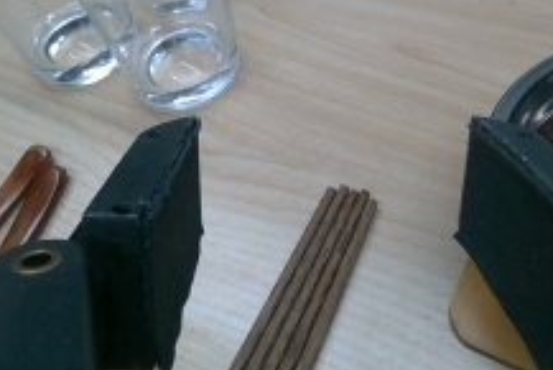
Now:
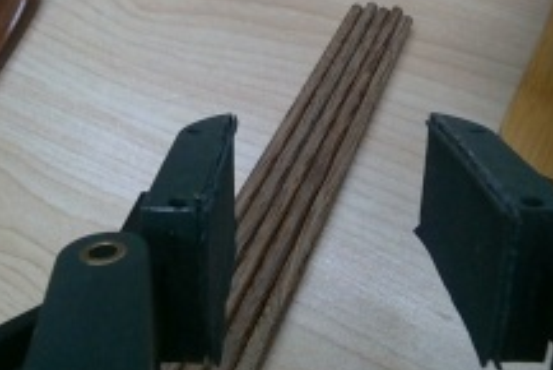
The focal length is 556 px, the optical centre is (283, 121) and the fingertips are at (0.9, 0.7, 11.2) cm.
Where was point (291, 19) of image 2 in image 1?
[277, 198]
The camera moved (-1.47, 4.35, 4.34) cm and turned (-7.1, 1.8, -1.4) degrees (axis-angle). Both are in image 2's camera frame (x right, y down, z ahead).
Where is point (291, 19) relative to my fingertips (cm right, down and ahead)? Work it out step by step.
In image 1: (277, 198)
Lens distortion: small
With the camera's turn undone = (277, 198) rotated by (7.1, -1.8, 1.4) degrees = (259, 128)
Shift in y = 128 − 19 = 109 px
Pixels from centre = 128 − 121 = 7 px
Depth = (focal length × move down − pixels from centre × move ahead) ÷ shift = (556 × 4.35 − 7 × 4.34) ÷ 109 = (2418.6 − 30.38) ÷ 109 = 2388.22 ÷ 109 = 21.9 cm
Right of the camera = (x − centre x) × depth ÷ focal length = (291 − 283) × 21.9 ÷ 556 = 0.3 cm
Down from the camera = (y − centre y) × depth ÷ focal length = (19 − 121) × 21.9 ÷ 556 = -4.0 cm
Offset = (right, down, depth) − fingertips = (0.3, -4.0, 21.9) − (0.9, 0.7, 11.2) = (-0.6, -4.7, 10.7) cm
Would closing now pinch that exact spot? no
